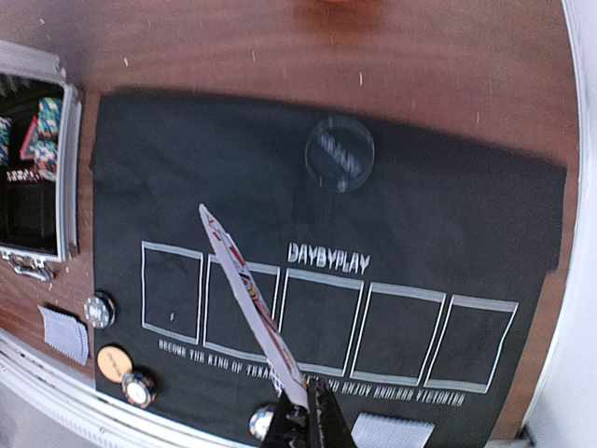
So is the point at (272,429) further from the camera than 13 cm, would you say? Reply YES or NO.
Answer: NO.
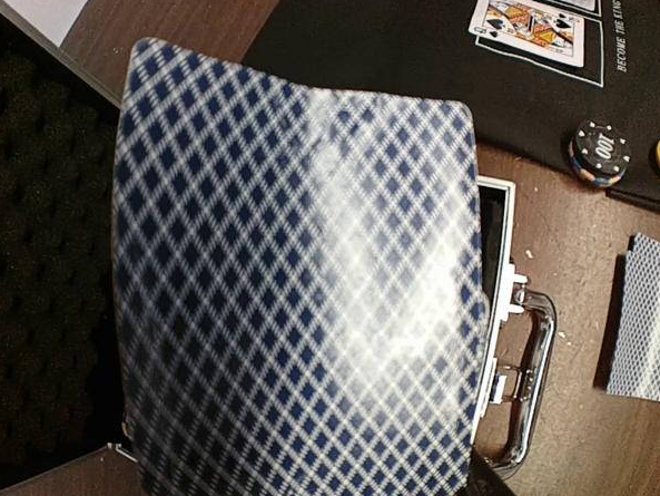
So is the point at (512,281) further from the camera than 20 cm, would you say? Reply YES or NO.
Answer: NO.
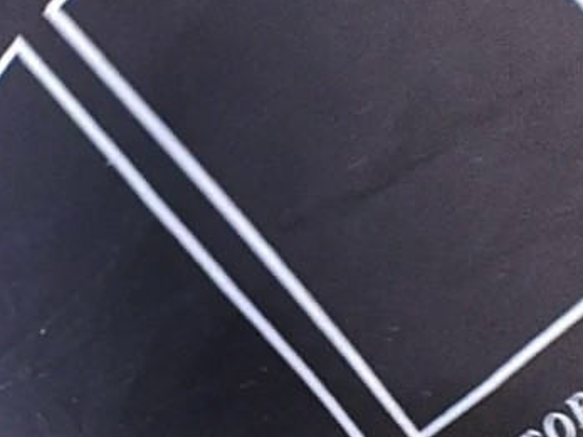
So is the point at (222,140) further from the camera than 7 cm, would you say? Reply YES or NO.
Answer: YES.
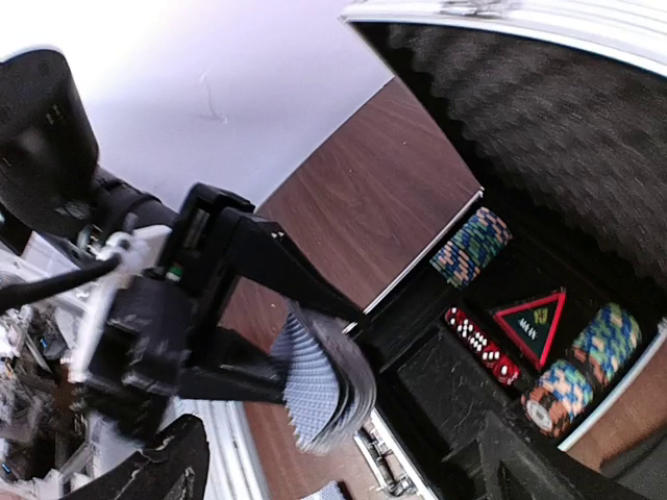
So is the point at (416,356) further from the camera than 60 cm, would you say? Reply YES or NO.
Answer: NO.
